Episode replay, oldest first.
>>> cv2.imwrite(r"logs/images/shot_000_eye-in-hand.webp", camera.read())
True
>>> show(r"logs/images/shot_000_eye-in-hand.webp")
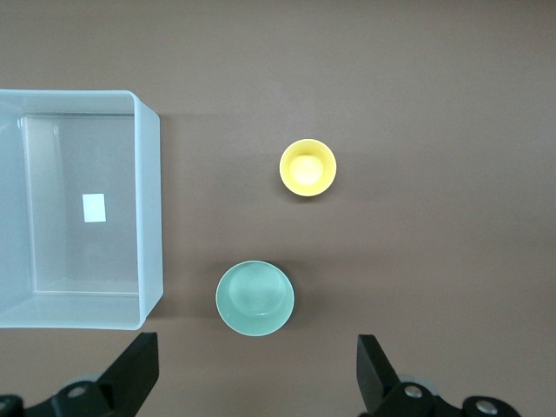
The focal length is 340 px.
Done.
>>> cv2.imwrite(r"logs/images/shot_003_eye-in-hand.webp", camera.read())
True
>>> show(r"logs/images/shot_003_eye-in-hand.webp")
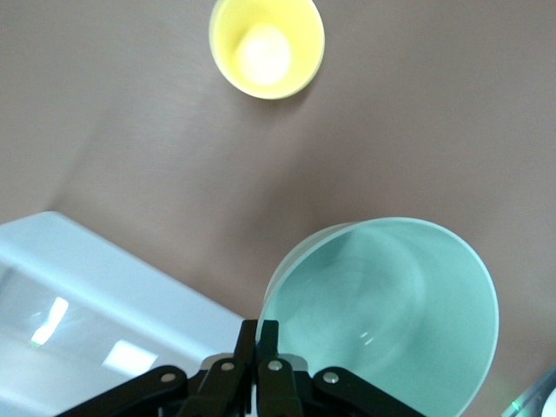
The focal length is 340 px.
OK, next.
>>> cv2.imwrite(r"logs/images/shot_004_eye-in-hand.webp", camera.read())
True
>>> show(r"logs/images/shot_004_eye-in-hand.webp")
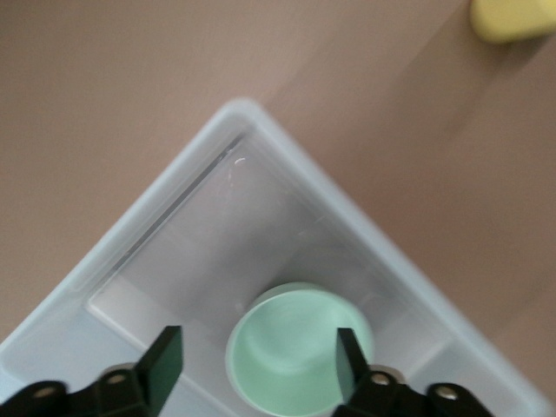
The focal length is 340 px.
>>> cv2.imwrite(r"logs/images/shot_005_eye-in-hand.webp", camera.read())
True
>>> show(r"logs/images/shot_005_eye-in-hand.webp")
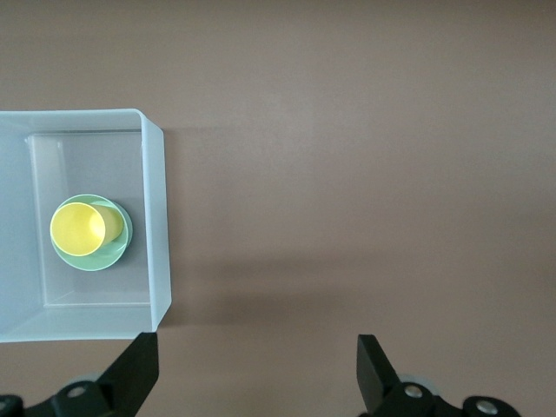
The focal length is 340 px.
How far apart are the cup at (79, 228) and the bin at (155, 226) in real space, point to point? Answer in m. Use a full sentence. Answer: The vector from the cup at (79, 228) to the bin at (155, 226) has a length of 0.106 m.
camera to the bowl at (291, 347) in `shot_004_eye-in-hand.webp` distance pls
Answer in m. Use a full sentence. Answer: Along the camera's viewing axis, the bowl at (291, 347) in `shot_004_eye-in-hand.webp` is 0.332 m out.
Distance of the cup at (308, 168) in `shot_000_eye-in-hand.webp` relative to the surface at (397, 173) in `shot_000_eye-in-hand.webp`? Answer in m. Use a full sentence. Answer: The distance separating the surface at (397, 173) in `shot_000_eye-in-hand.webp` and the cup at (308, 168) in `shot_000_eye-in-hand.webp` is roughly 0.141 m.
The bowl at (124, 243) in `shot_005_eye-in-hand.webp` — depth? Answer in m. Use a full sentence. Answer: Looking through the camera, the bowl at (124, 243) in `shot_005_eye-in-hand.webp` is about 0.530 m away.
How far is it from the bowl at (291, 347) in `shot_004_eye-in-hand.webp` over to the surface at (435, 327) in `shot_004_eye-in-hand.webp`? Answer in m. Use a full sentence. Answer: Between the bowl at (291, 347) in `shot_004_eye-in-hand.webp` and the surface at (435, 327) in `shot_004_eye-in-hand.webp`, the distance is 0.148 m.
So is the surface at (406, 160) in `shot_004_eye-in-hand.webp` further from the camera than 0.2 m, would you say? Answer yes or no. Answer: yes
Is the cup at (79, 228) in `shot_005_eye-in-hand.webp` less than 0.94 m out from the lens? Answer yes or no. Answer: yes
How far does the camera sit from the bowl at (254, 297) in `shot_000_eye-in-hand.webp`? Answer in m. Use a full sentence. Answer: The distance from the camera to the bowl at (254, 297) in `shot_000_eye-in-hand.webp` comes out to 0.559 m.
